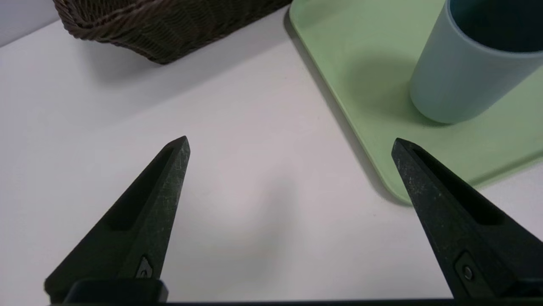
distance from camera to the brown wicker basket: 0.273 m
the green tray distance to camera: 0.284 m
